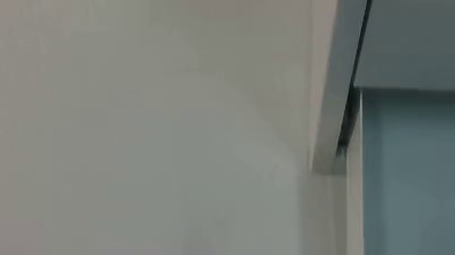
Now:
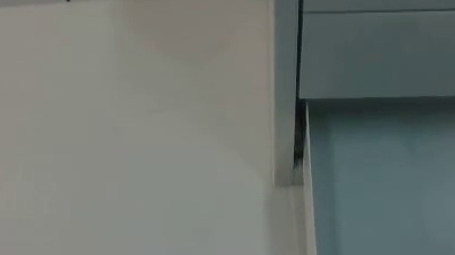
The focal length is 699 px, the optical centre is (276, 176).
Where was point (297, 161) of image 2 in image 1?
[340, 149]
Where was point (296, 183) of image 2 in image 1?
[337, 172]
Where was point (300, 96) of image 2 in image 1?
[355, 83]
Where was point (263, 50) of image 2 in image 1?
[306, 7]
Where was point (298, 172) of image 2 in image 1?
[341, 161]
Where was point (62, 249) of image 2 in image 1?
[70, 233]
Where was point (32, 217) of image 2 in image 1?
[37, 191]
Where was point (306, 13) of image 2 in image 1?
out of view
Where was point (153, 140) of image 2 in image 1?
[177, 107]
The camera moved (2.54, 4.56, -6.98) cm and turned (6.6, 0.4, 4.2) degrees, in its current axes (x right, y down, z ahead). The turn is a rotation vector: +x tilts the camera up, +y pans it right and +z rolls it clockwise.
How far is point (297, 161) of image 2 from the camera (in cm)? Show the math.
In image 1: (340, 149)
Lens distortion: small
Without the rotation = (340, 149) rotated by (-6.6, -0.4, -4.2) degrees = (336, 225)
Shift in y = 225 - 161 = 64 px
Pixels from centre = 225 - 176 = 49 px
Depth = (focal length * move down - pixels from centre * move ahead) / shift = (699 * 4.56 - 49 * (-6.98)) / 64 = (3187.44 - (-342.02)) / 64 = 3529.46 / 64 = 55.1 cm
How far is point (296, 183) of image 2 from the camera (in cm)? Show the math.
In image 1: (337, 172)
Lens distortion: small
Without the rotation = (337, 172) rotated by (-6.6, -0.4, -4.2) degrees = (335, 248)
Shift in y = 248 - 183 = 65 px
Pixels from centre = 248 - 176 = 72 px
Depth = (focal length * move down - pixels from centre * move ahead) / shift = (699 * 4.56 - 72 * (-6.98)) / 65 = (3187.44 - (-502.56)) / 65 = 3690 / 65 = 56.8 cm
